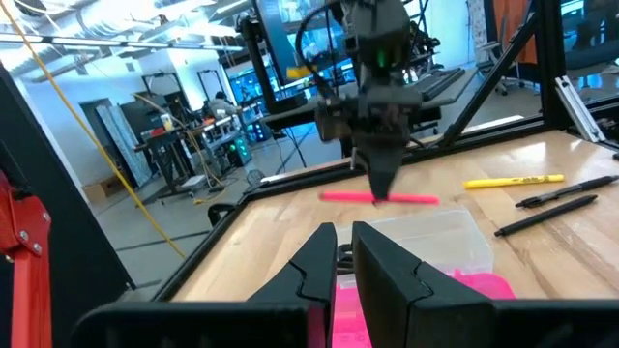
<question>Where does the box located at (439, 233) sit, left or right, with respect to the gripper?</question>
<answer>For the box located at (439, 233), it's right.</answer>
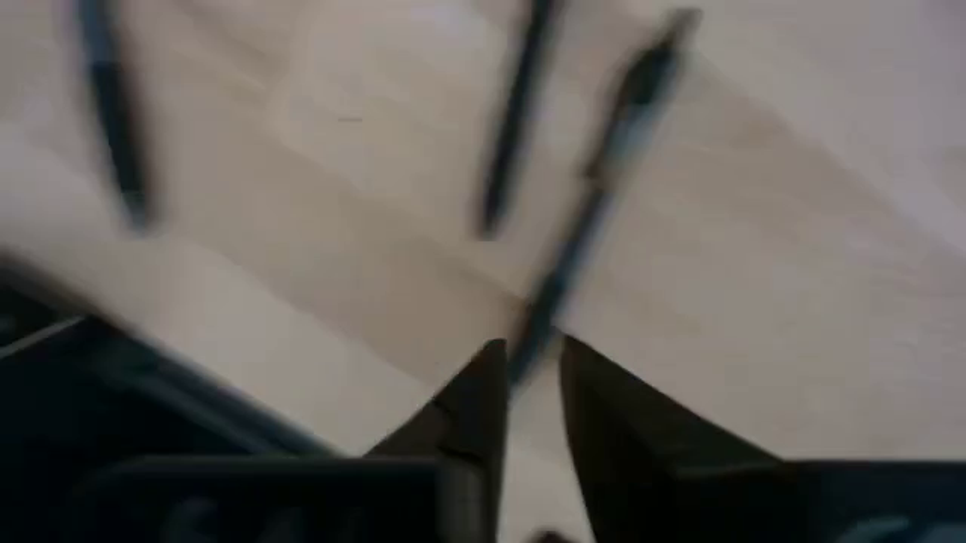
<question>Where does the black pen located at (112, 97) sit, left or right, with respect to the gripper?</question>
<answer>For the black pen located at (112, 97), it's left.</answer>
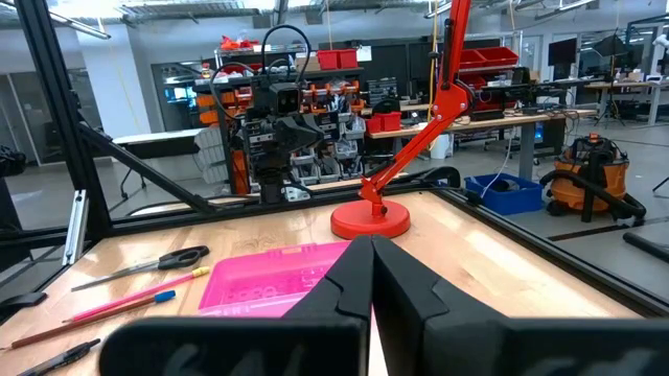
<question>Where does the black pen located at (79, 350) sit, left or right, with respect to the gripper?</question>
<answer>For the black pen located at (79, 350), it's left.</answer>
